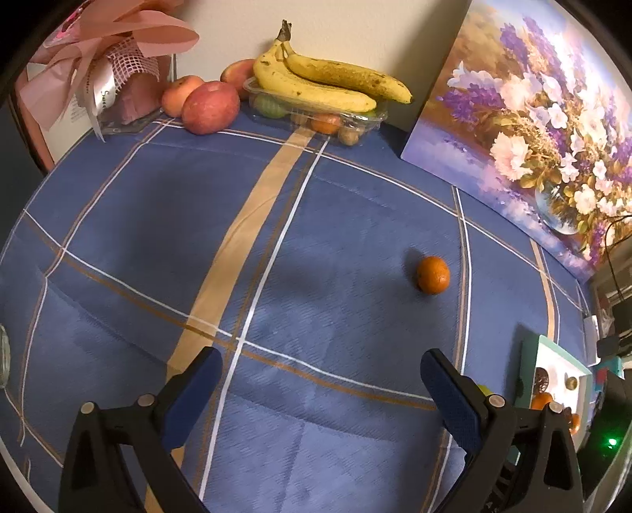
1. So how far away from us is the small orange at (433, 275) in this picture? Roughly is fine.
roughly 19 cm
2. How far off is the back wall stand bananas at (324, 78) from whoever took this picture? Roughly is fine.
roughly 23 cm
3. Please report the distance between the lens and the spot at pixel (394, 214). Roughly is fine.
roughly 24 cm
